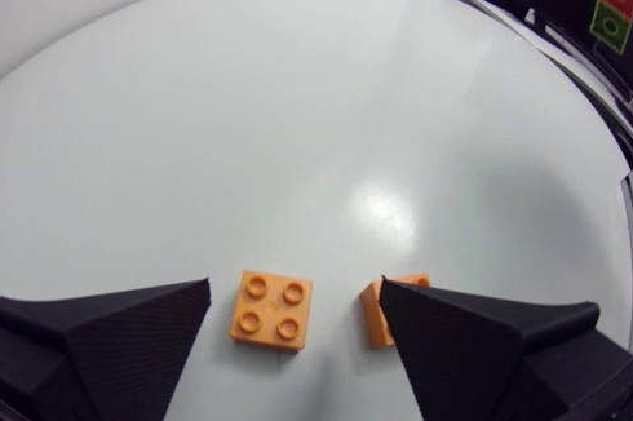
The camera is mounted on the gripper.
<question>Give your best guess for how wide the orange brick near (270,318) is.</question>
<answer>Approx. 3.1 cm.</answer>
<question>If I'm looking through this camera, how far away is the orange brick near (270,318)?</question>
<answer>Approx. 11.4 cm.</answer>
